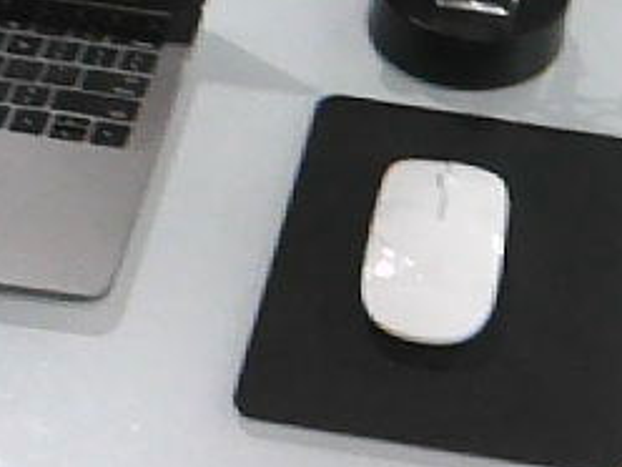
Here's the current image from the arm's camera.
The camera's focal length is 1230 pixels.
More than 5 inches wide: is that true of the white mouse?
No.
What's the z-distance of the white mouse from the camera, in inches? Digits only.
21.0
